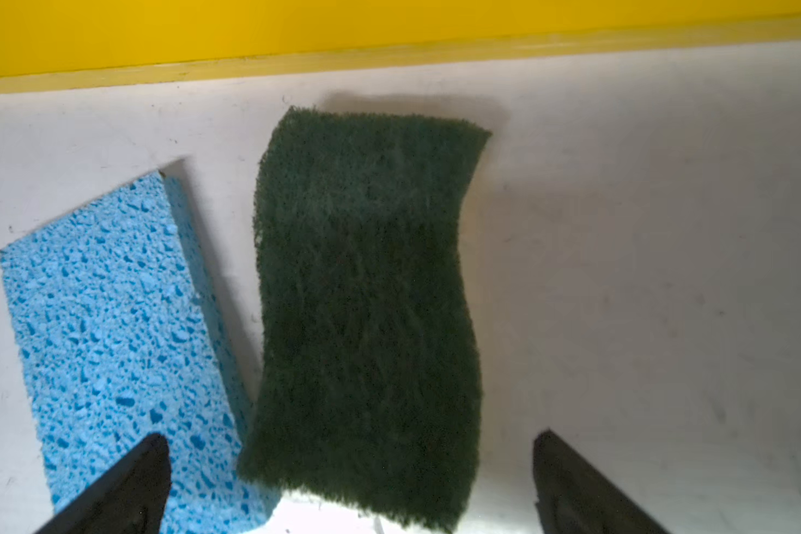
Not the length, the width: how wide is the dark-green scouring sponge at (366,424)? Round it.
The width across the dark-green scouring sponge at (366,424) works out to 6 cm.
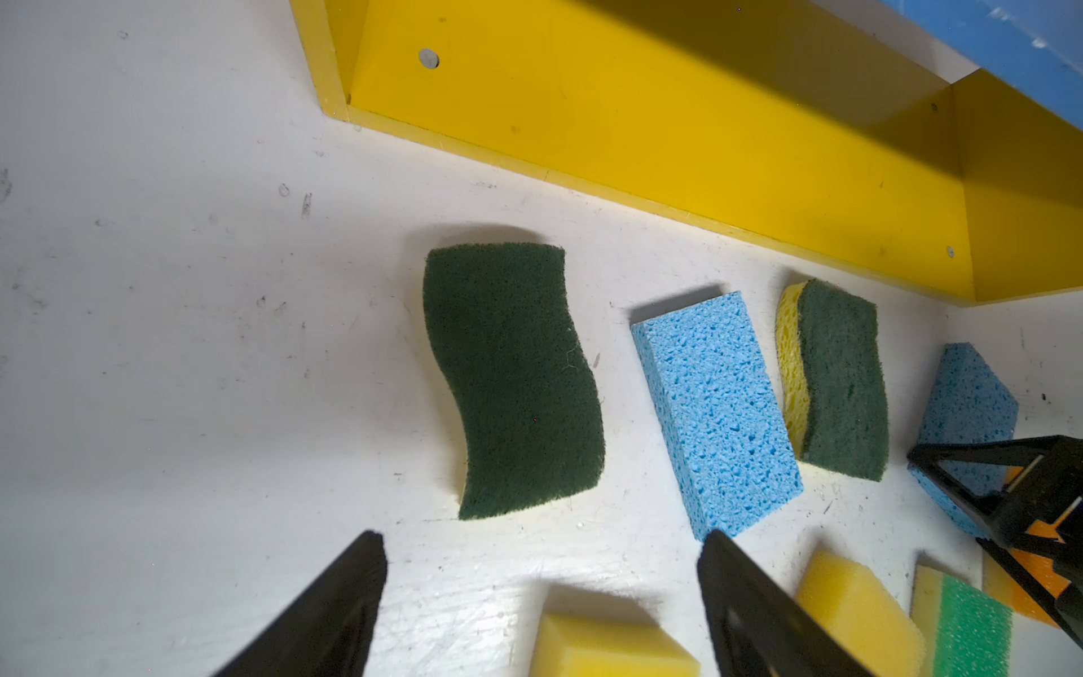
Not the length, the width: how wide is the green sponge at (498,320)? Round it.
The width across the green sponge at (498,320) works out to 6 cm.
